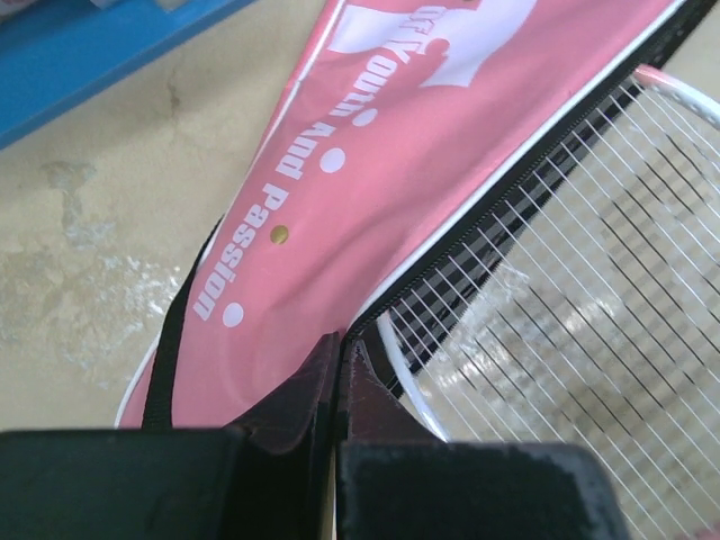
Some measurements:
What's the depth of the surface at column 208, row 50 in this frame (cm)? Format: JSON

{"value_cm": 26.9}

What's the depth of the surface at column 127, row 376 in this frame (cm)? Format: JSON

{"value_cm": 27.3}

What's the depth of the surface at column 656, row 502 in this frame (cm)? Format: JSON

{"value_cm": 27.1}

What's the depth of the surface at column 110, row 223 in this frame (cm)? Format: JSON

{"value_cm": 27.1}

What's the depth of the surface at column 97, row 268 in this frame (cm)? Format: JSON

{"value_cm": 27.2}

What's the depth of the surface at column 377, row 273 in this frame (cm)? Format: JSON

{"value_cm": 15.2}

